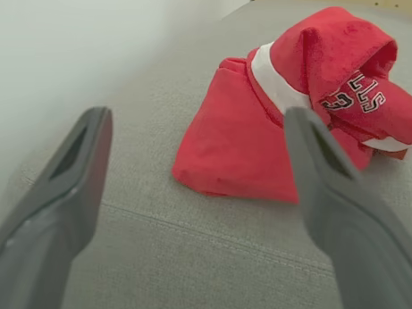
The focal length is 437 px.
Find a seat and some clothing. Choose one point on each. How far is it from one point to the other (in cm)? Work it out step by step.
Seat: at (262, 276), depth ≈ 39.5 cm
Clothing: at (226, 151), depth ≈ 42.6 cm
Gap across the image ≈ 11.5 cm
Depth gap = 42.6 - 39.5 = 3.1 cm
Distance = sqrt(gap across the image^2 + depth gap^2) = sqrt(11.5^2 + 3.1^2) = 11.9 cm
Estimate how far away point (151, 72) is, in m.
0.725
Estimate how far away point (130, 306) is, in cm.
44.3
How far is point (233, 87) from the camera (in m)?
0.456
